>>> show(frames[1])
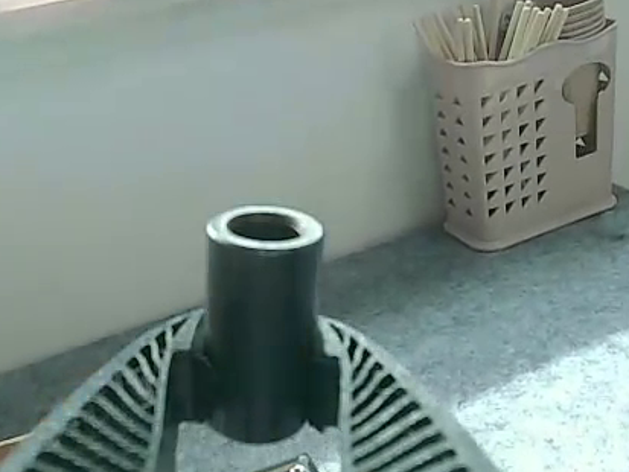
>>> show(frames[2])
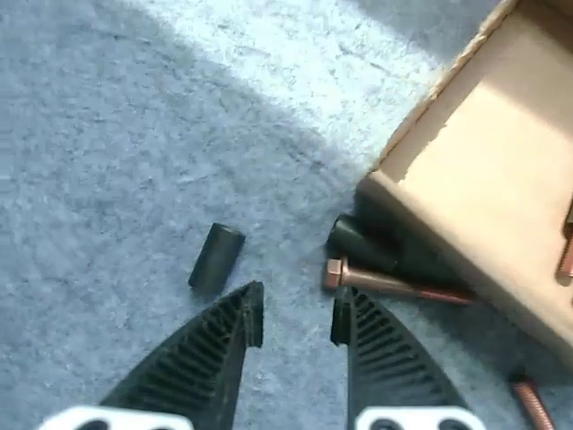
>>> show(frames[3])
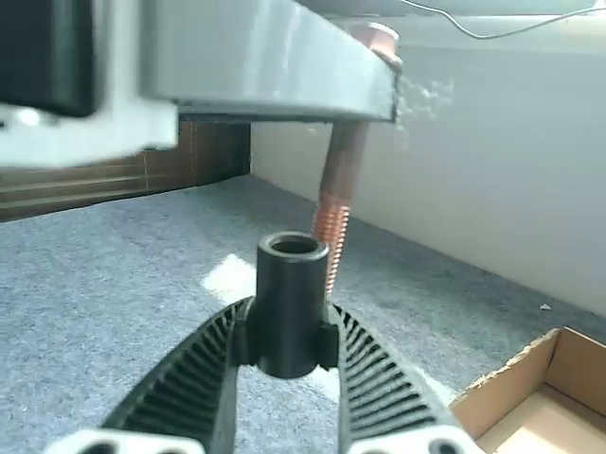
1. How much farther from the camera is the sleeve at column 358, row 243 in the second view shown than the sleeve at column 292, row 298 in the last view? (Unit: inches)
3.8 inches
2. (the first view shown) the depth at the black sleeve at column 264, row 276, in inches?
roughly 3.9 inches
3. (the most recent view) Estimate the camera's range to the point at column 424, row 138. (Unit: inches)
roughly 21.1 inches
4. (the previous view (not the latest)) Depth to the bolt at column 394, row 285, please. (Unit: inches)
roughly 8.0 inches
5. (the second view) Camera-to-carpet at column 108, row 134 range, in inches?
roughly 8.7 inches
